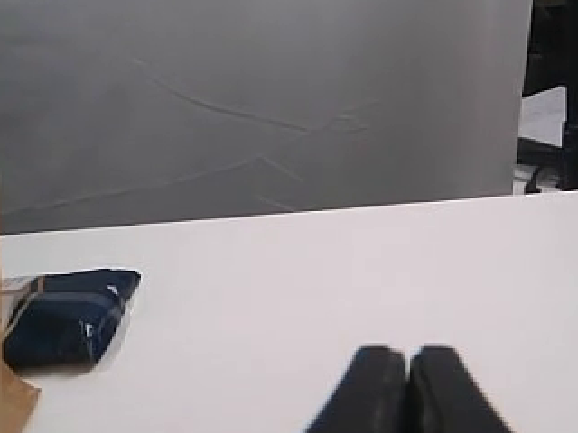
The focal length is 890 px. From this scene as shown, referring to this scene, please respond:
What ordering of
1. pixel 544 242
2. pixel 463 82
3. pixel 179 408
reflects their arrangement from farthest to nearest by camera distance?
1. pixel 463 82
2. pixel 544 242
3. pixel 179 408

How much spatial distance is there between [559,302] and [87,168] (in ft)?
2.243

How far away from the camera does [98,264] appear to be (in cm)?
66.9

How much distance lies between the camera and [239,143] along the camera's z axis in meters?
1.063

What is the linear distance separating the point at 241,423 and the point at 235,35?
0.627 metres

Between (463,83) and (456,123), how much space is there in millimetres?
49

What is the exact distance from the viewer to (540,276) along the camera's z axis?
1.870ft

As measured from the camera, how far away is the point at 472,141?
101.2 centimetres

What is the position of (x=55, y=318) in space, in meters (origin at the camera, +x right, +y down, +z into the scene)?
(-0.137, 0.061, 0.552)

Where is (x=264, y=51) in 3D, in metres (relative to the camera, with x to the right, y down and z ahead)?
(-0.027, -0.188, 1.022)

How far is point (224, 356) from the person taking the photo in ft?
1.761

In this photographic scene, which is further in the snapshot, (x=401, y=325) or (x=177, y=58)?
(x=177, y=58)

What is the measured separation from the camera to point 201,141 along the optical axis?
1065mm

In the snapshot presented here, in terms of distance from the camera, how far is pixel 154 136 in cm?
106.5

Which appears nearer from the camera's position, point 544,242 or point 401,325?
point 401,325

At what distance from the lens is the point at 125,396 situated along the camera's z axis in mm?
512

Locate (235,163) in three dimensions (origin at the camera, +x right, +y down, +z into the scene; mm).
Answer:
(-63, -63, 1072)

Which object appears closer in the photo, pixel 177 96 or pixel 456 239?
pixel 456 239

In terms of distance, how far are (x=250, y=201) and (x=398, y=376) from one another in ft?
3.237

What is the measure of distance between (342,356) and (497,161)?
1.790 feet

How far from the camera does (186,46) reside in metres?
1.025

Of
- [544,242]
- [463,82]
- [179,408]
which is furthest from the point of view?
[463,82]

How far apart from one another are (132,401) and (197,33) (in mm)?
598
